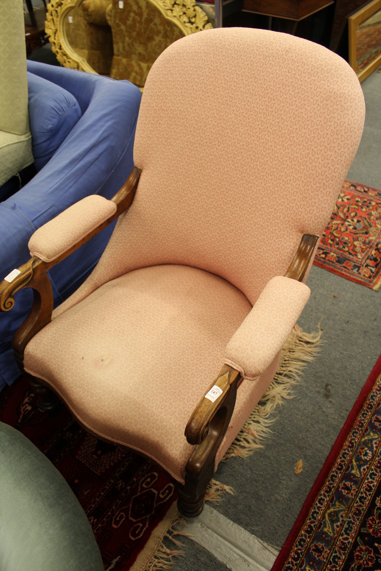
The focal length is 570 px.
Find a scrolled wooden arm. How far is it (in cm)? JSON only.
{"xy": [230, 373], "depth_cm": 109.0}
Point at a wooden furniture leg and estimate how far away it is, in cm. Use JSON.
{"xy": [205, 459], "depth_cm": 117.4}
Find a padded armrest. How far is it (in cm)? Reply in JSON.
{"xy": [267, 326], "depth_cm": 112.0}
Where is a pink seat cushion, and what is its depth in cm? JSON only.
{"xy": [142, 356], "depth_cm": 131.3}
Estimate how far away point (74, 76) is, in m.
1.914
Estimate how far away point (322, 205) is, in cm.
122.2
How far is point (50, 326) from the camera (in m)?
1.407
